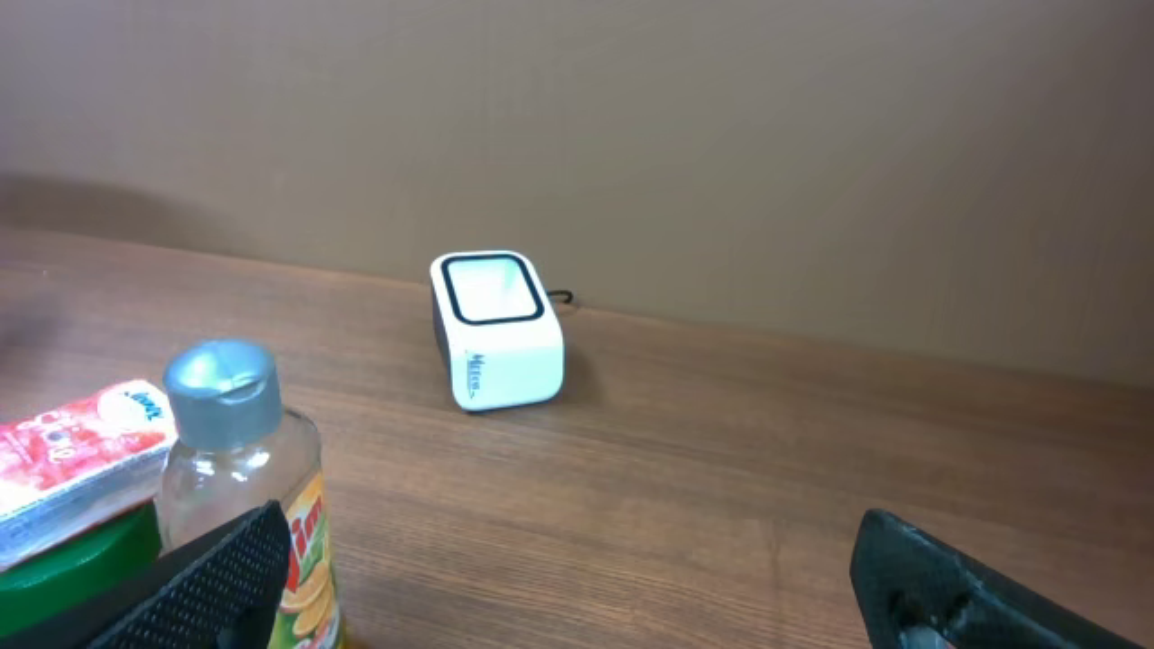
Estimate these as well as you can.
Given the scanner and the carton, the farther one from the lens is the scanner.
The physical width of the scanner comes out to 9.3 cm.
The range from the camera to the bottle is 18.7 cm.
